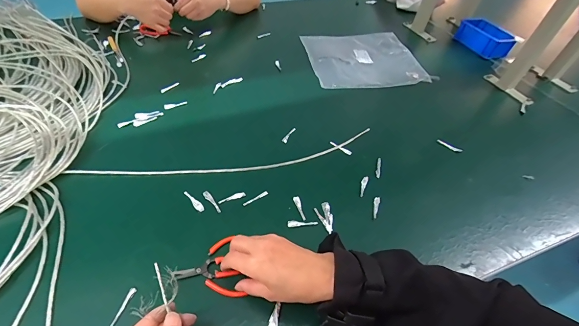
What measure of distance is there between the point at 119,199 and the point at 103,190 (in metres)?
0.03

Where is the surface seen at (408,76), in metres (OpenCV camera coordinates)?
(0.287, -0.208, 0.761)

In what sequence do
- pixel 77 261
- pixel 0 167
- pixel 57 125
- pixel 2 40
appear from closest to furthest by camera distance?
pixel 77 261
pixel 0 167
pixel 57 125
pixel 2 40

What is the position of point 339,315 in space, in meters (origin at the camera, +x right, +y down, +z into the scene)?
(0.056, 0.173, 0.345)

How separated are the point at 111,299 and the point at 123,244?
0.248 feet

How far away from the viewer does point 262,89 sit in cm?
71.6

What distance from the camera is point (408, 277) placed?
348 millimetres

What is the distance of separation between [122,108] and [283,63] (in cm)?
39.1

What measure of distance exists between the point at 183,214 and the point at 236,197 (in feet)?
0.28

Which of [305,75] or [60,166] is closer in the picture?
[60,166]

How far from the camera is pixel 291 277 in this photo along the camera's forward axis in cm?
32.5

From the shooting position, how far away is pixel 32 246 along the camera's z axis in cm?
39.0

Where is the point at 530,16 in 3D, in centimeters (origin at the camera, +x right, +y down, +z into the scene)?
(85.5, -52.2, 114.5)

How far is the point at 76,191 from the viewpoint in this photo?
0.45 metres

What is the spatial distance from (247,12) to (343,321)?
3.004 feet

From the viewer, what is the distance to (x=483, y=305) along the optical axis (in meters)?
0.33

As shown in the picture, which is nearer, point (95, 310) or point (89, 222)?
point (95, 310)

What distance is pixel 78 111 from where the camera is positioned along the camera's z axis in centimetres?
54.7

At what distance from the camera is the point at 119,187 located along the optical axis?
0.47m

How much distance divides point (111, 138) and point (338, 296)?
471 millimetres

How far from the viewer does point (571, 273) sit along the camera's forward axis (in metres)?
1.39

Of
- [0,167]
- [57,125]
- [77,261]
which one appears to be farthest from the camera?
[57,125]

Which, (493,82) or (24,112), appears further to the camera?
(493,82)
